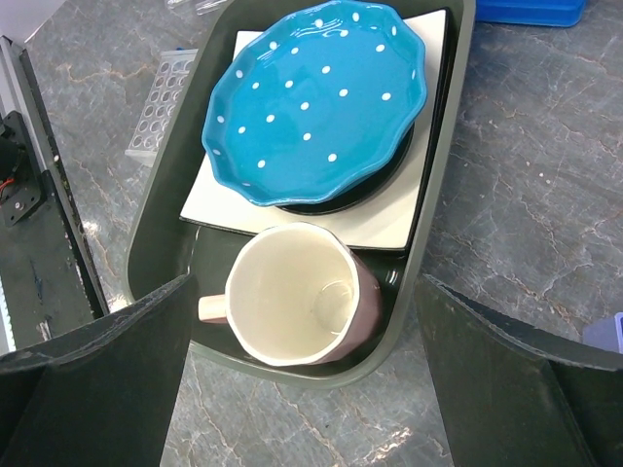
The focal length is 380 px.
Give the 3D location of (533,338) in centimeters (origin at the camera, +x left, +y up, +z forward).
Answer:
(-5.1, -2.4, 8.5)

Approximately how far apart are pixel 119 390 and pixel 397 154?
24.5 centimetres

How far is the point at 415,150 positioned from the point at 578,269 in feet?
0.47

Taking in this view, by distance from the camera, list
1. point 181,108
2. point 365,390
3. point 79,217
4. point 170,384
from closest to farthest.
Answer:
point 170,384 < point 365,390 < point 181,108 < point 79,217

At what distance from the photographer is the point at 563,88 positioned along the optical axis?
0.30 meters

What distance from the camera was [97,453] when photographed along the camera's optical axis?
0.08m

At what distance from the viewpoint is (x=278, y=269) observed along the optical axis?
0.26 meters

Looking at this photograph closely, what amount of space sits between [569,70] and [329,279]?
0.843ft

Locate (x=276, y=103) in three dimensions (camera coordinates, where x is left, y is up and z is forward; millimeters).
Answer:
(29, 117, 339)

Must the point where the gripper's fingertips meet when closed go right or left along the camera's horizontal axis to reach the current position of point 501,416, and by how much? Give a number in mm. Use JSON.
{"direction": "right", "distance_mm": 45}

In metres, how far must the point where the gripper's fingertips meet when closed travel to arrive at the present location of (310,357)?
0.07

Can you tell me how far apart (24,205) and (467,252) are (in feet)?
1.80

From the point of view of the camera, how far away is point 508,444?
0.08m

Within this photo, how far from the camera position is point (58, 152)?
1.732 feet

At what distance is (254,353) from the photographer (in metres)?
0.21

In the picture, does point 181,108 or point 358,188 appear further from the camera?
point 181,108

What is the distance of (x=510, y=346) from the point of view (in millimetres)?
80

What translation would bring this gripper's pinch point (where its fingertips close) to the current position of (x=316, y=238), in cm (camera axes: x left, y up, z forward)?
(-0.6, 1.8, 7.8)

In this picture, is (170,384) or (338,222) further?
(338,222)

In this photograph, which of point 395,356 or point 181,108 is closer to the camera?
point 395,356

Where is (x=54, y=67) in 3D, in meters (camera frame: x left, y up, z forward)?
(0.400, 0.262, 0.591)

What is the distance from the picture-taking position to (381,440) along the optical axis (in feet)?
0.92

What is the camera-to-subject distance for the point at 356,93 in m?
0.31

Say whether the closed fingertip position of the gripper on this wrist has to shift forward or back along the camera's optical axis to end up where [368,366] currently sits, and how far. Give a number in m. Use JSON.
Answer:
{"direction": "forward", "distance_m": 0.090}

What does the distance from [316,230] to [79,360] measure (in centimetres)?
15.4

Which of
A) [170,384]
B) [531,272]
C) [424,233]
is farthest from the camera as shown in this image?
[531,272]

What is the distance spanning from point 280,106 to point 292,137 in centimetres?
3.8
